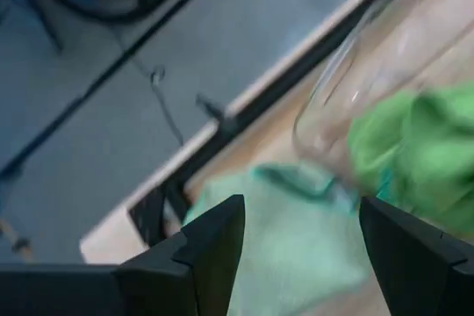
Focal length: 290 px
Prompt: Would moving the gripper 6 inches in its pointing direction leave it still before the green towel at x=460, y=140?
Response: No.

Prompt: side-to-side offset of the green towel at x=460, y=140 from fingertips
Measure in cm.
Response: right by 12.7

